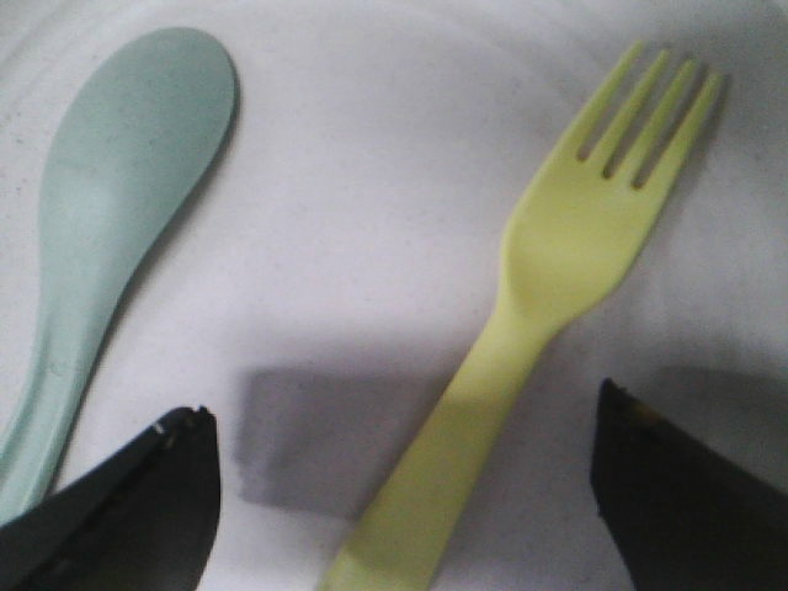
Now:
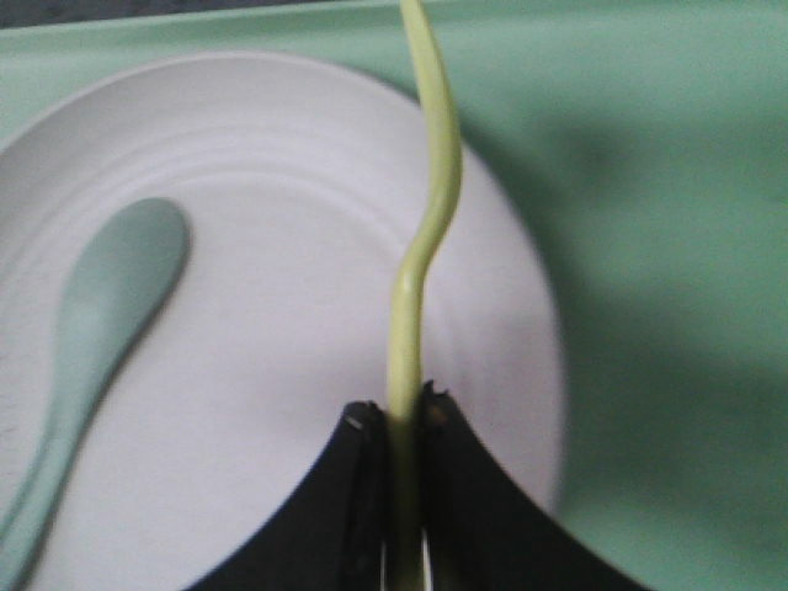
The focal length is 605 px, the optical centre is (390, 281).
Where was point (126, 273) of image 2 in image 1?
[147, 133]
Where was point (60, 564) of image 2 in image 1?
hidden
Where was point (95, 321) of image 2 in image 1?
[103, 206]
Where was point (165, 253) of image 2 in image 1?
[204, 105]
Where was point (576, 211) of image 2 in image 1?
out of view
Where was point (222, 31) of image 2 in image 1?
out of view
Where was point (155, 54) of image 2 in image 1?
out of view
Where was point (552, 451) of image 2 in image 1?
out of view
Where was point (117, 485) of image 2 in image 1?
hidden
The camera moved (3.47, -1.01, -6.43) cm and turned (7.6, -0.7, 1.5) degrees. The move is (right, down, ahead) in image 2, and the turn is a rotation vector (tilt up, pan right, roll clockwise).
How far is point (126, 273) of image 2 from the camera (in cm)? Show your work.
Match in image 1: (147, 133)
Lens distortion: small
With the camera's turn undone = (147, 133) rotated by (-7.6, 0.7, -1.5) degrees = (158, 222)
Shift in y = 222 - 273 = -51 px
Pixels from centre = 222 - 281 = -59 px
Depth = (focal length * move down - pixels from centre * move ahead) / shift = (605 * (-1.01) - (-59) * (-6.43)) / (-51) = (-611.05 - 379.37) / (-51) = -990.42 / (-51) = 19.4 cm
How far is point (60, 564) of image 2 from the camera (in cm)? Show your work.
Match in image 1: hidden, so can't triangulate
Depth by eye ~ 20.7 cm
